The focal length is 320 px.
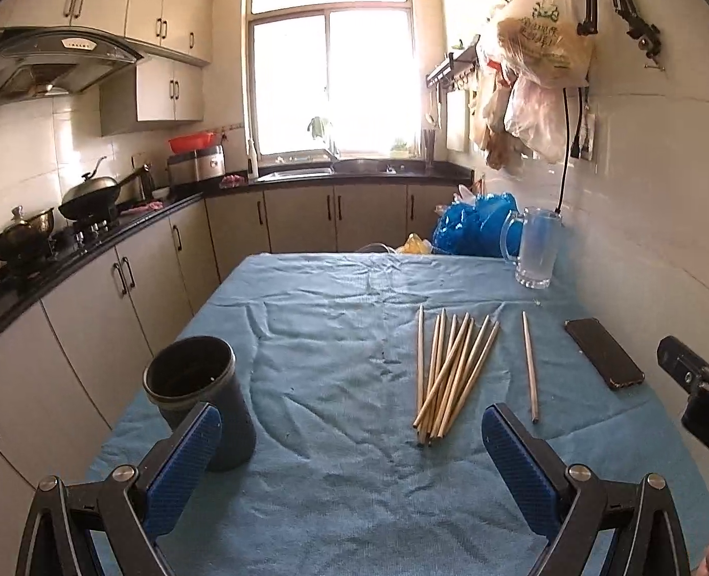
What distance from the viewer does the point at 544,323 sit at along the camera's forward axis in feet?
1.46

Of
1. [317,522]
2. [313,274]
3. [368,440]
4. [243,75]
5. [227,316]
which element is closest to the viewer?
[317,522]

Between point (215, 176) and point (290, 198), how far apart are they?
1.530 feet

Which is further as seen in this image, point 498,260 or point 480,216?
point 480,216

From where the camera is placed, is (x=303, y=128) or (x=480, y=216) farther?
(x=303, y=128)

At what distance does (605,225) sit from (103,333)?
148.6 centimetres

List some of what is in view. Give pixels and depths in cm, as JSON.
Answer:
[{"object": "blue tablecloth", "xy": [329, 525], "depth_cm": 19.2}, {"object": "dark cylindrical holder", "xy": [202, 392], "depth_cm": 19.7}]

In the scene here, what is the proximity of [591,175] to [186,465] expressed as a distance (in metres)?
0.85

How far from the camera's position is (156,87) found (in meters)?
1.23

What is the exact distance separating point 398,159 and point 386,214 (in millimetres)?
598

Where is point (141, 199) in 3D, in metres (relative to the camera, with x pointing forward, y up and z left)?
(1.513, 0.561, 1.262)

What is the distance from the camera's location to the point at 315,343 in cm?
41.6

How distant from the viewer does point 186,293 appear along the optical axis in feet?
4.62

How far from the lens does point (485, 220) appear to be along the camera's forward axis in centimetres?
81.5

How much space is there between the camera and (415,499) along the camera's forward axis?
0.21 meters

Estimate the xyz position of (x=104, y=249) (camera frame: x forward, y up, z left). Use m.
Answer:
(0.832, 0.158, 0.865)

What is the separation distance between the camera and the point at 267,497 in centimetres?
21.3

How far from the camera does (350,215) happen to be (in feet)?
5.21
